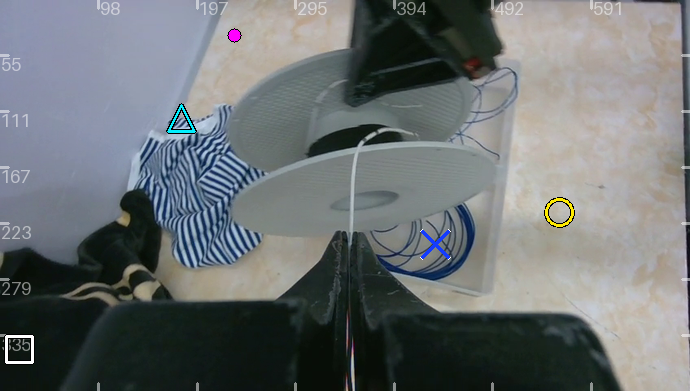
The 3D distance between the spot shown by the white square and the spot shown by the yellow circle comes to 56.1 cm.
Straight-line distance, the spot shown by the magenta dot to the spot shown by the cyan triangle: 18.1 cm.
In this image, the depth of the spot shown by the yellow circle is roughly 42.4 cm.
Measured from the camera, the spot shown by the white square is 29.6 cm away.
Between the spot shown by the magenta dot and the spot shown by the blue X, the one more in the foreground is the spot shown by the blue X.
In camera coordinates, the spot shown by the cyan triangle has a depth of 55.1 cm.
